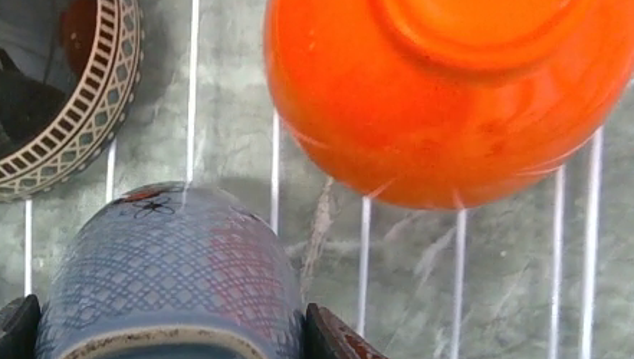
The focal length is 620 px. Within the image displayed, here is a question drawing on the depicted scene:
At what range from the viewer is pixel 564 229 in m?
0.24

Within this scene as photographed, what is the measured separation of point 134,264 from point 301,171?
0.13 metres

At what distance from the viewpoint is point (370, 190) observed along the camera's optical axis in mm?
200

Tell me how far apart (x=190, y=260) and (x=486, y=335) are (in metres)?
0.15

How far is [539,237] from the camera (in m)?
0.24

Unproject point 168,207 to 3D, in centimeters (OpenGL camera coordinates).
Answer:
(-3.3, -0.6, -13.5)

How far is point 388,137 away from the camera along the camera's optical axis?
175mm

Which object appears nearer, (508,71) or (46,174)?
(508,71)

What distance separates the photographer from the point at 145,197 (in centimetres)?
14.1

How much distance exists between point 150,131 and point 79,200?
0.130 ft

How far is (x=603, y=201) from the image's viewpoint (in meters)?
0.24

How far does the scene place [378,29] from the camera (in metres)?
0.16

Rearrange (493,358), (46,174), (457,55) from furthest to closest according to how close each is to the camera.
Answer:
(493,358), (46,174), (457,55)

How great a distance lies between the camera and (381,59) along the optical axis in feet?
0.54

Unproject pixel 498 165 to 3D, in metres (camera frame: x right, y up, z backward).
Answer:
(0.048, 0.003, -0.182)

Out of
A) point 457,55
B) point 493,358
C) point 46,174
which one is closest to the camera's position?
point 457,55

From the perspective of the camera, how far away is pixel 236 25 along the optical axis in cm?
24.2

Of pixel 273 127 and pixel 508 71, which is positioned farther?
pixel 273 127

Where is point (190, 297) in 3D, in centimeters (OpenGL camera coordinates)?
(-2.3, -2.1, -10.8)

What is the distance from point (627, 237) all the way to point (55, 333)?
20.5 centimetres

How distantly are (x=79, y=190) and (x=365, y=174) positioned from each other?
117 mm

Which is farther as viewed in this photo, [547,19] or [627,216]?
[627,216]

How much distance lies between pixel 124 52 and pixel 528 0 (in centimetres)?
11.6
